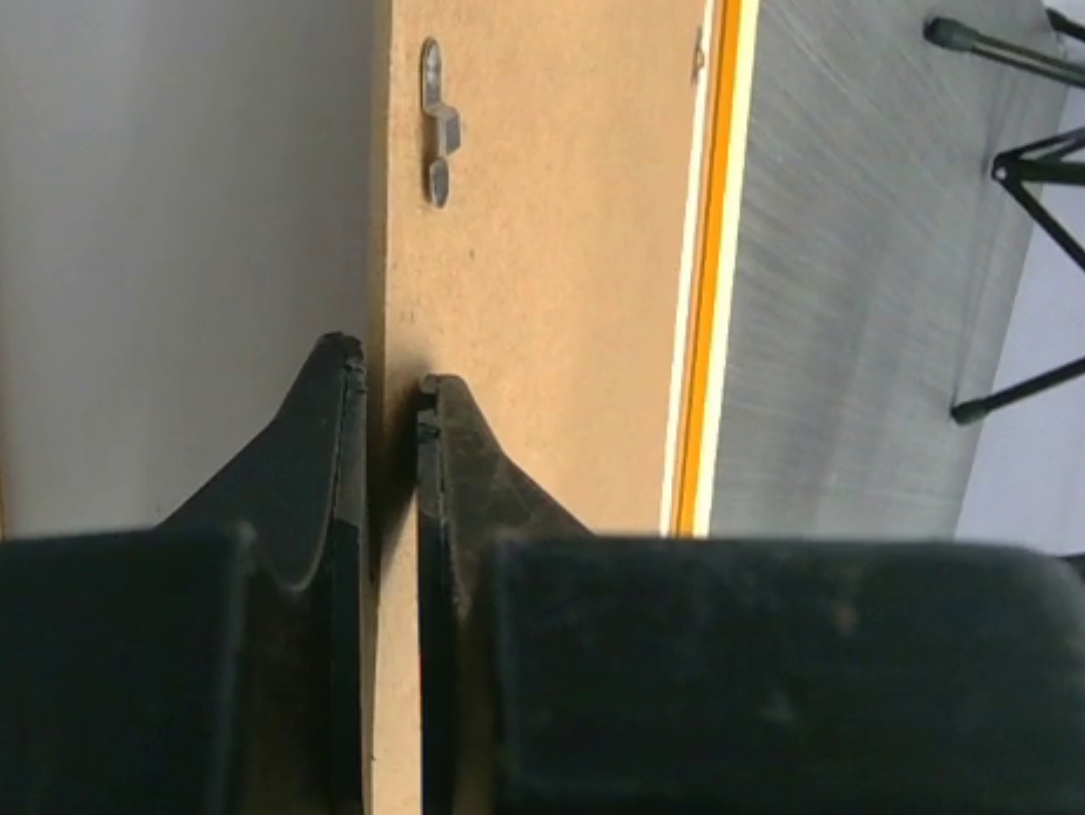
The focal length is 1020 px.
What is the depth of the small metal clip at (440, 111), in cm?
14.2
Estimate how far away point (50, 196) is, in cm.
22.0
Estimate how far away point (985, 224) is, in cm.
80.9
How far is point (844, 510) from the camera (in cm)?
66.6
